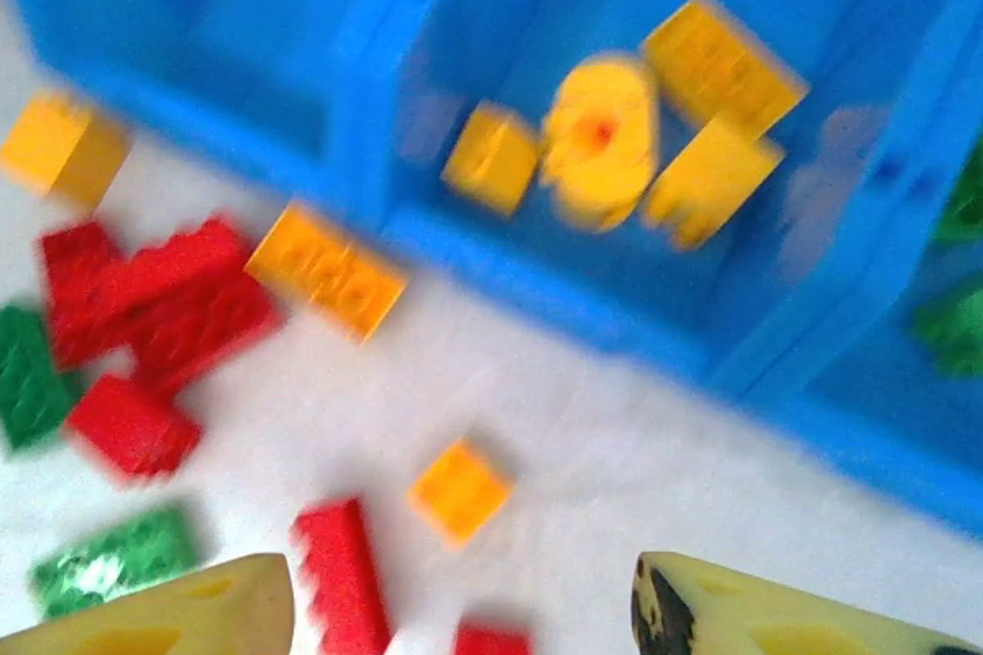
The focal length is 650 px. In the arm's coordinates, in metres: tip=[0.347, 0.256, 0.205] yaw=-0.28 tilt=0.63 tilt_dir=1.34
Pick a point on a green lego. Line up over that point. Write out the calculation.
Green lego: at (33, 398)
Spot straight below the gripper: (476, 499)
Offset right in the image: about -0.194 m
Offset up in the image: about 0.045 m
Image right, in the arm's axes = (cos(yaw), sin(yaw)) = (cos(-0.28), sin(-0.28)) = (0.961, -0.276)
Image up, in the arm's axes = (-sin(yaw), cos(yaw)) = (0.276, 0.961)
Move = offset right * image right + offset up * image up = -0.194 * (0.961, -0.276) + 0.045 * (0.276, 0.961) = (-0.174, 0.097) m
Goal = tip + move = (0.347, 0.256) + (-0.174, 0.097) = (0.173, 0.353) m
Distance to move = sqrt((-0.174)^2 + 0.097^2) = 0.199 m
Lined up before the move (within 0.02 m)? 0.199 >= 0.02, so no
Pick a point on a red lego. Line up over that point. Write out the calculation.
Red lego: at (338, 562)
Spot straight below the gripper: (476, 499)
Offset right in the image: about -0.055 m
Offset up in the image: about -0.023 m
Image right, in the arm's axes = (cos(yaw), sin(yaw)) = (cos(-0.28), sin(-0.28)) = (0.961, -0.276)
Image up, in the arm's axes = (-sin(yaw), cos(yaw)) = (0.276, 0.961)
Move = offset right * image right + offset up * image up = -0.055 * (0.961, -0.276) + (-0.023) * (0.276, 0.961) = (-0.059, -0.007) m
Goal = tip + move = (0.347, 0.256) + (-0.059, -0.007) = (0.288, 0.249) m
Distance to move = sqrt((-0.059)^2 + (-0.007)^2) = 0.059 m
Lined up before the move (within 0.02 m)? 0.059 >= 0.02, so no
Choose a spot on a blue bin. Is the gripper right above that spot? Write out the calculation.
Blue bin: at (882, 36)
Spot straight below the gripper: (476, 499)
Offset right in the image: about 0.144 m
Offset up in the image: about 0.159 m
Image right, in the arm's axes = (cos(yaw), sin(yaw)) = (cos(-0.28), sin(-0.28)) = (0.961, -0.276)
Image up, in the arm's axes = (-sin(yaw), cos(yaw)) = (0.276, 0.961)
Move = offset right * image right + offset up * image up = 0.144 * (0.961, -0.276) + 0.159 * (0.276, 0.961) = (0.182, 0.113) m
Goal = tip + move = (0.347, 0.256) + (0.182, 0.113) = (0.529, 0.369) m
Distance to move = sqrt(0.182^2 + 0.113^2) = 0.214 m
Lined up (within 0.02 m)? 0.214 >= 0.02, so no
